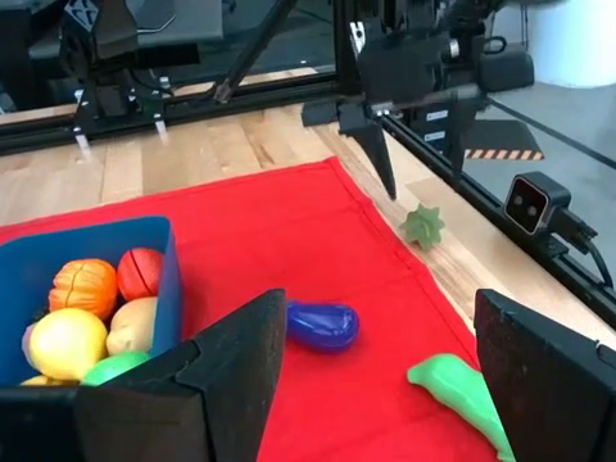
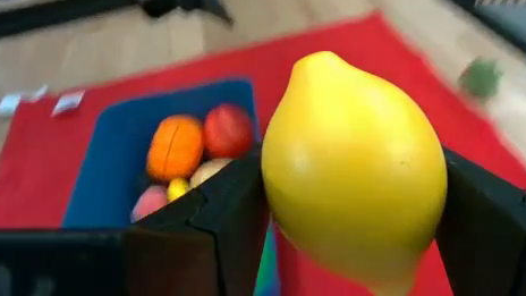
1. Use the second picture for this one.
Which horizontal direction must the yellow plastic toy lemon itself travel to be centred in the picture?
left
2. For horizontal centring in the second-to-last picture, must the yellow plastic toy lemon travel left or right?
right
